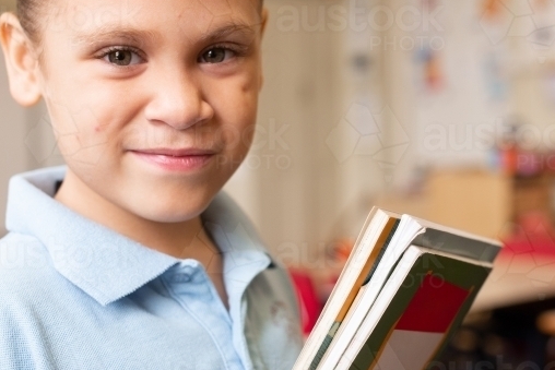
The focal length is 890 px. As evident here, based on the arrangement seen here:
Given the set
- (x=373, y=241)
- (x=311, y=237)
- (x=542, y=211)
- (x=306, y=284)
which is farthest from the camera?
(x=311, y=237)

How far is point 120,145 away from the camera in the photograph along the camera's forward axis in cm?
66

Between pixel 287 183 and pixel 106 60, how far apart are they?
5.53 meters

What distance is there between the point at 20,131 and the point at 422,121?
110 inches

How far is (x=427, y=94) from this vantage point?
6.07m

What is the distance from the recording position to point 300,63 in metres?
6.27

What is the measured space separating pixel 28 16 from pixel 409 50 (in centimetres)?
565

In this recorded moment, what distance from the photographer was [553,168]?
4599mm

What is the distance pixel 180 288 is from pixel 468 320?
273 centimetres

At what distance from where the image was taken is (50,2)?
667 mm

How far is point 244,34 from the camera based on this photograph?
678 mm

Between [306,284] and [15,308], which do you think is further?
[306,284]

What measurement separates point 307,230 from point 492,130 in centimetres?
145

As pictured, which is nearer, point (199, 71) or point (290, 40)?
point (199, 71)

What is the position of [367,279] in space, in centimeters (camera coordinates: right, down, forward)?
(6, 7, 63)

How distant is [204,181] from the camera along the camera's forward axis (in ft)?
2.25

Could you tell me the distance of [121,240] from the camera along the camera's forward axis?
0.71 metres

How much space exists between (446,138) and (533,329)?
8.84 feet

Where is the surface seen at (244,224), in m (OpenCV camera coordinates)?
(-0.03, 0.04, 0.84)

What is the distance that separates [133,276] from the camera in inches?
27.1

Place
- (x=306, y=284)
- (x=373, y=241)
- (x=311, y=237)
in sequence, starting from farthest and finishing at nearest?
1. (x=311, y=237)
2. (x=306, y=284)
3. (x=373, y=241)

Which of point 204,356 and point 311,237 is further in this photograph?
point 311,237

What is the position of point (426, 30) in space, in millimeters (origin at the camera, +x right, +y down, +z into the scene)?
(1013, -1053, 6035)
